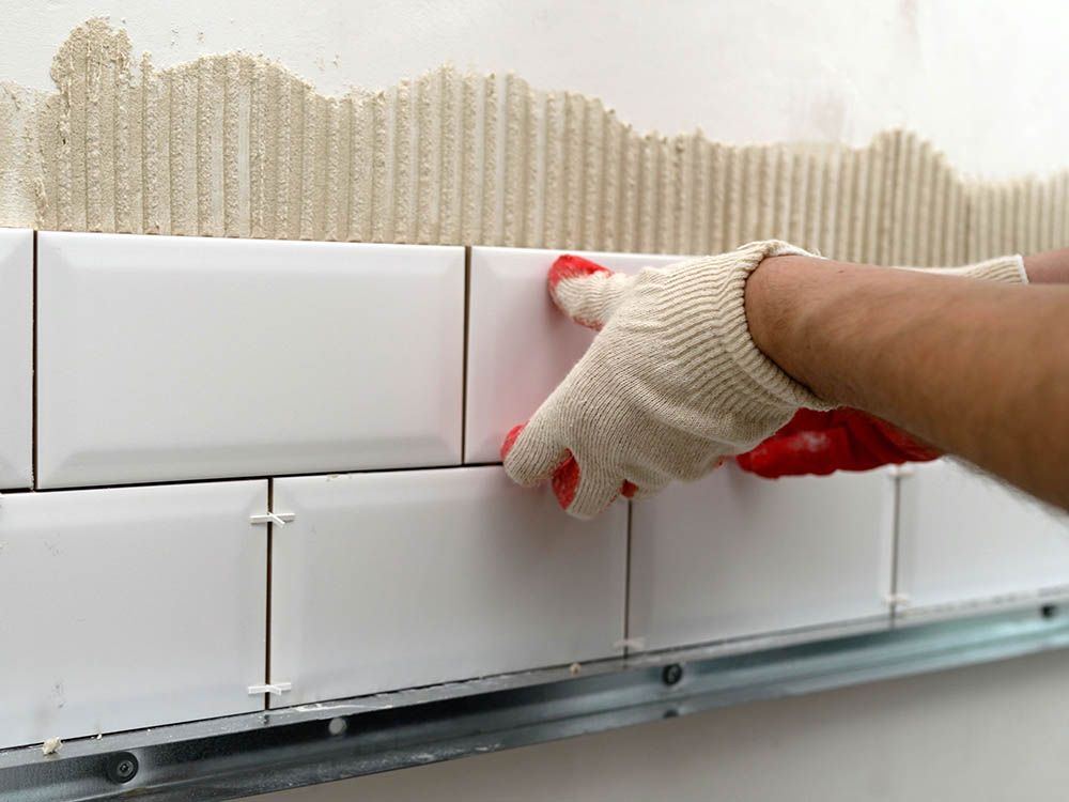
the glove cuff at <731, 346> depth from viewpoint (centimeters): 61.2
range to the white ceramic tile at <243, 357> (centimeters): 68.7
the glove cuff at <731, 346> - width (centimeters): 7.7
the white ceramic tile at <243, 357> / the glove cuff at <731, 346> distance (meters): 0.220
